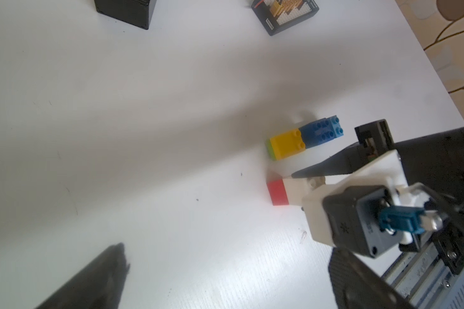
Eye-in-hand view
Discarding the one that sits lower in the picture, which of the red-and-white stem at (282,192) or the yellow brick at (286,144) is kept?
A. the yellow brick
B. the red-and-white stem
A

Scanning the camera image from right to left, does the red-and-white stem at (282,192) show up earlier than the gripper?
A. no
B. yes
B

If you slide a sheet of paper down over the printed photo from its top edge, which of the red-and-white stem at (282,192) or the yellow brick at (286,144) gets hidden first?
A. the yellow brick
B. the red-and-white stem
A

